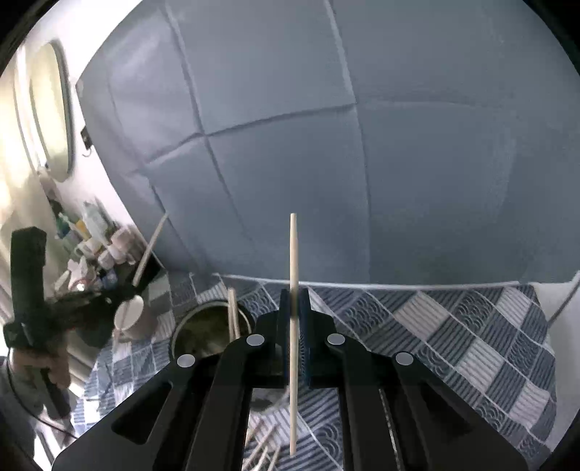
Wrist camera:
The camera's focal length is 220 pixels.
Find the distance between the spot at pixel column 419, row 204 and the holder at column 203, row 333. 12.7 in
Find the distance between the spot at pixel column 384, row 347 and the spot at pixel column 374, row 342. 0.7 in
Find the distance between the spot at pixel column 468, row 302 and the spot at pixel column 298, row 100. 16.5 in
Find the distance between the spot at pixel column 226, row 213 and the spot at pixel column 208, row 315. 7.3 in
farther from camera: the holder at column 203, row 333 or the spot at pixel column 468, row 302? the spot at pixel column 468, row 302
